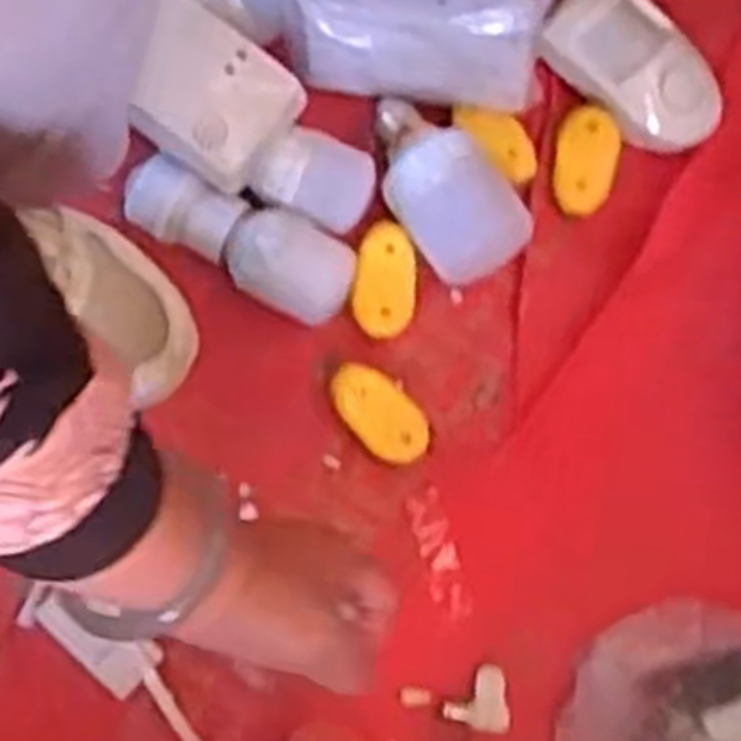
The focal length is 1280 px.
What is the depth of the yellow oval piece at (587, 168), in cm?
70.3
